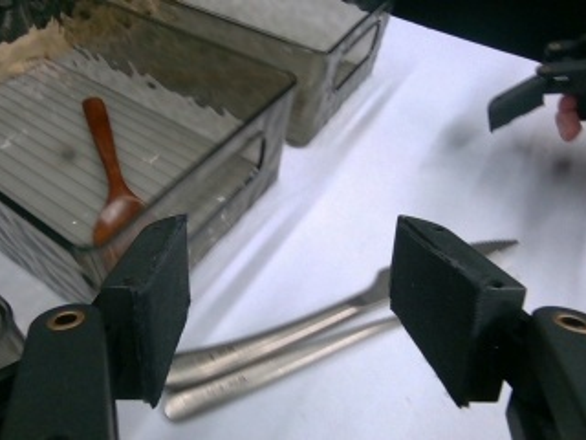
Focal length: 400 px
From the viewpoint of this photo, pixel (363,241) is 10.1 inches away.
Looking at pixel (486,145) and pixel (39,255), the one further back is pixel (486,145).
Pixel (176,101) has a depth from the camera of 11.2 inches.
